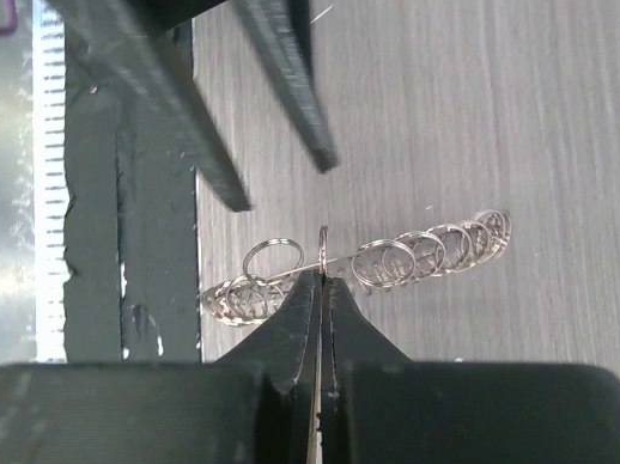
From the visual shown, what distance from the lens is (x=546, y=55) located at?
13.28 inches

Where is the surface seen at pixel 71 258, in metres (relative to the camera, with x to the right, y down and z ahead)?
(-0.181, 0.020, 0.363)

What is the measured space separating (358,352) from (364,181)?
0.270m

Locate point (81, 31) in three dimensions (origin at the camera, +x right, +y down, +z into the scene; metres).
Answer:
(-0.056, -0.049, 0.115)

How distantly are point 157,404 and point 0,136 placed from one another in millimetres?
418

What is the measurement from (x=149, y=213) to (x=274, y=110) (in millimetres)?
123

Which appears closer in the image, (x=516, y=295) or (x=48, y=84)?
(x=516, y=295)

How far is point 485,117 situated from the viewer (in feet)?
1.115

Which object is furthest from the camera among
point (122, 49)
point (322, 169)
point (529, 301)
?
point (529, 301)

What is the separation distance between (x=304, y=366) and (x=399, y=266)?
0.273 m

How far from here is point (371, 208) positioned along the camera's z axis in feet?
1.132

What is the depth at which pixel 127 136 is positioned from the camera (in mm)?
362

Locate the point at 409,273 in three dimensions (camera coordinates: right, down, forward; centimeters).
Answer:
(7.3, 3.0, 34.1)

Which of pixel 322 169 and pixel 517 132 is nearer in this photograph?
pixel 322 169

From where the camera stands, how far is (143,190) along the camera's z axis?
14.18 inches

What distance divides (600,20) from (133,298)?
1.331 ft

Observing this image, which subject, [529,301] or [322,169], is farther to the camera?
[529,301]

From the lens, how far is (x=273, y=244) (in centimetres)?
35.1

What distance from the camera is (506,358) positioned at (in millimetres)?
332

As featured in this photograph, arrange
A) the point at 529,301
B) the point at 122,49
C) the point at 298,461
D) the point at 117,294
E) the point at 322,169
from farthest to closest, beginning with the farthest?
1. the point at 117,294
2. the point at 529,301
3. the point at 322,169
4. the point at 122,49
5. the point at 298,461

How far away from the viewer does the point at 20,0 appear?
37.4 cm

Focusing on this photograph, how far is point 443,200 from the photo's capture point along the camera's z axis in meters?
0.340

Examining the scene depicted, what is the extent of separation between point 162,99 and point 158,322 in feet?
0.873
